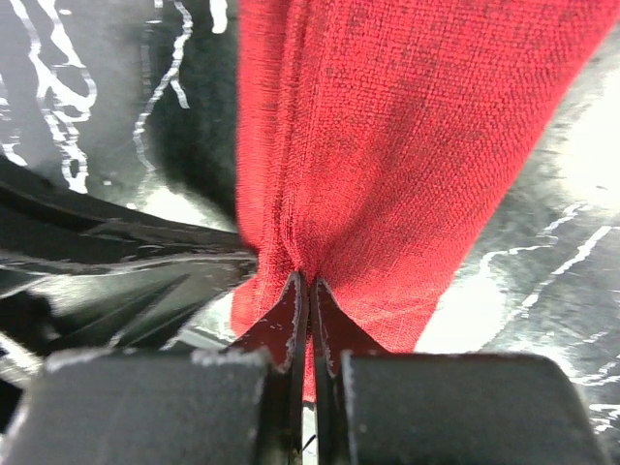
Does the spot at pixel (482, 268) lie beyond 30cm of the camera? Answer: No
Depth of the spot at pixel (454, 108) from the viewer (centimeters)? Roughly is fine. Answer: Maybe 11cm.
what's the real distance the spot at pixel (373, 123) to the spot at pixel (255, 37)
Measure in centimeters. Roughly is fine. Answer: Looks like 4cm.
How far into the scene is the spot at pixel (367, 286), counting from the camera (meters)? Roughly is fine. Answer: 0.14m.
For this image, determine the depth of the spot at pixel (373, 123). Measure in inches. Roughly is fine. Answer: The camera is 5in from the spot at pixel (373, 123).
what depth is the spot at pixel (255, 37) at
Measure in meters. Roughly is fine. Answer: Depth: 0.11m.
